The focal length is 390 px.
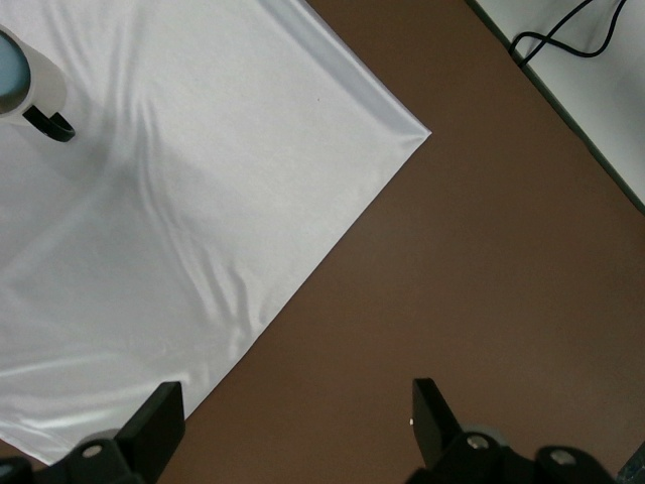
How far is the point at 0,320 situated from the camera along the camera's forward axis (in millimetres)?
491

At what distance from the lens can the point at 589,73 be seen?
23.20 inches

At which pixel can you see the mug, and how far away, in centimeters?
(25, 86), 38.3 centimeters

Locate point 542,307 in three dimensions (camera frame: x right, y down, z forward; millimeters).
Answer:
(367, 107, 653)

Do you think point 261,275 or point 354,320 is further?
point 354,320

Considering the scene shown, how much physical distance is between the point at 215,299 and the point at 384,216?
0.883 ft

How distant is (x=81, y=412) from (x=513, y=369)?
2.197 ft

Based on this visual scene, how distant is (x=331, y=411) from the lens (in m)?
0.61

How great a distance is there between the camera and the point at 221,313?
1.793 feet

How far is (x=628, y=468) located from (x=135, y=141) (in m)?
1.03

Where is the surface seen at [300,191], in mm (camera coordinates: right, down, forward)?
(-33, -73, 541)

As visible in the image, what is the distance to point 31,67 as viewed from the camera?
38.3cm

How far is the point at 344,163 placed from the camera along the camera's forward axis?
21.52 inches

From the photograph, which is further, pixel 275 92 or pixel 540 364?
pixel 540 364

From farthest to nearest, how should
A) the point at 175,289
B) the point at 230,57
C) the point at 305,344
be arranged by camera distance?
the point at 305,344 > the point at 175,289 > the point at 230,57

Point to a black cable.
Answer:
[558,25]

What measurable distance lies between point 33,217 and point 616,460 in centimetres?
105.5

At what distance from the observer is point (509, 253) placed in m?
0.62

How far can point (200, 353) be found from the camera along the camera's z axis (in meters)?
0.55
